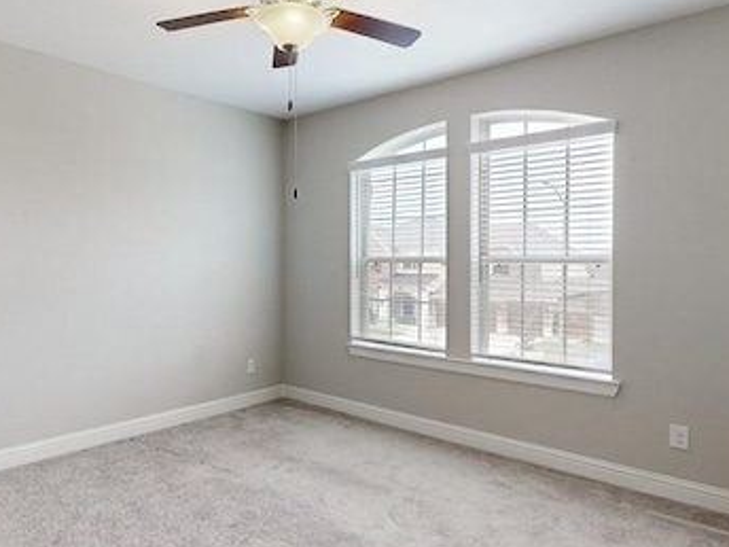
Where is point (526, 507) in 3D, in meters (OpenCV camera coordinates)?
(0.80, 1.20, 3.16)

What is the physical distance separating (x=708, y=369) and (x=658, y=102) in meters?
1.44

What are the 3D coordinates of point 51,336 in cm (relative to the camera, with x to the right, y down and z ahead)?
(-202, 40, 352)

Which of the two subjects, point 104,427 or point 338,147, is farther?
point 338,147

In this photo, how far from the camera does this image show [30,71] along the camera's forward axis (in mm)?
3357

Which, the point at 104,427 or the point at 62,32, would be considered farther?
the point at 104,427

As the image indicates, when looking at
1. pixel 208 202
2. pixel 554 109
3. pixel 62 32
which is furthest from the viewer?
pixel 208 202

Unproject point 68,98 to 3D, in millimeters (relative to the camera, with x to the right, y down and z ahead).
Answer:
(-1936, -1145, 3577)

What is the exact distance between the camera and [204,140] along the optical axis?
452 cm

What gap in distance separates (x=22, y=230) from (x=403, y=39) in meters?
2.51

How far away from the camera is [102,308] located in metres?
3.82

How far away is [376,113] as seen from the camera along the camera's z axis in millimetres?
4624

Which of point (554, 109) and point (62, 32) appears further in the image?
point (554, 109)

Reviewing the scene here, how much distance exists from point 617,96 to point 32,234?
11.7 ft

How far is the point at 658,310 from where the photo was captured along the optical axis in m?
3.46

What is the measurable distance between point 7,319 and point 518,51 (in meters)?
3.52

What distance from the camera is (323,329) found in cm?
500

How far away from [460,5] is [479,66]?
100cm

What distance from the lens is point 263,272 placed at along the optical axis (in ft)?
16.7

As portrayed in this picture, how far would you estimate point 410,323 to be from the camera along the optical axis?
4592 mm

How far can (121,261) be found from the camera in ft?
12.9

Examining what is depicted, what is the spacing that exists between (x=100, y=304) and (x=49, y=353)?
469 millimetres

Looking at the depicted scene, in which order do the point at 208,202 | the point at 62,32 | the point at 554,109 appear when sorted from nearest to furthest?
1. the point at 62,32
2. the point at 554,109
3. the point at 208,202
